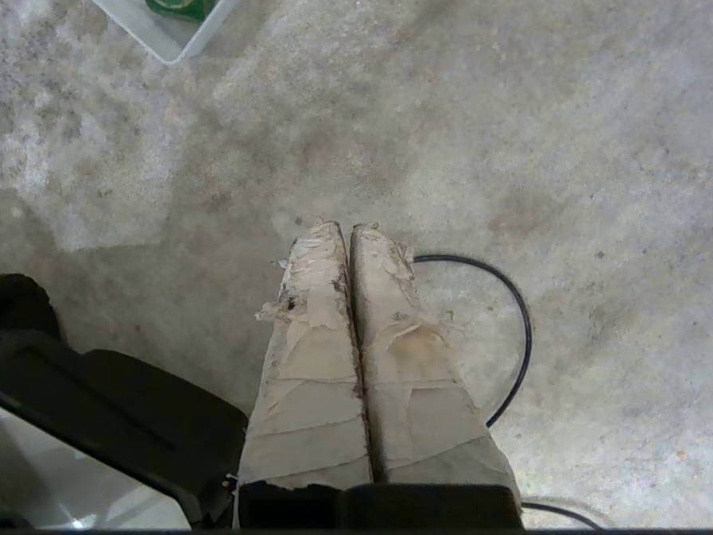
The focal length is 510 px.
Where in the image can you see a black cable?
(528, 325)

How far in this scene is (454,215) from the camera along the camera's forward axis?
20.29 inches

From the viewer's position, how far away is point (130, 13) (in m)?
0.442

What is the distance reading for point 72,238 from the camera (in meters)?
0.499

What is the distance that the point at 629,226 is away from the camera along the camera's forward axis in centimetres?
53.1

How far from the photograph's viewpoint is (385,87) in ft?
1.565

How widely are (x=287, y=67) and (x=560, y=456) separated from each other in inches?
20.59

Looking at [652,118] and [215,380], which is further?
[215,380]

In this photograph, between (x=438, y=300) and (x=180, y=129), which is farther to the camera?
(x=438, y=300)

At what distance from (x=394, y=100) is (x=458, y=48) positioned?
71 mm

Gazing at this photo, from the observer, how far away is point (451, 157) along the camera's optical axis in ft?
1.637

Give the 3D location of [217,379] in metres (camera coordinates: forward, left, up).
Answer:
(0.555, 0.156, -0.125)

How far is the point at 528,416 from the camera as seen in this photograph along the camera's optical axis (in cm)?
59.2

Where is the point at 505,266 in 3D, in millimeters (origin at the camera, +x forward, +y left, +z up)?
(534, -148, 0)

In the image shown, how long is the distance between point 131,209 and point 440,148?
310mm

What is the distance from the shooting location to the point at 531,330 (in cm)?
55.6

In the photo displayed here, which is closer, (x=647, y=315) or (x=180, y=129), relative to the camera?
(x=180, y=129)

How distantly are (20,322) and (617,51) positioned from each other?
1.968 ft
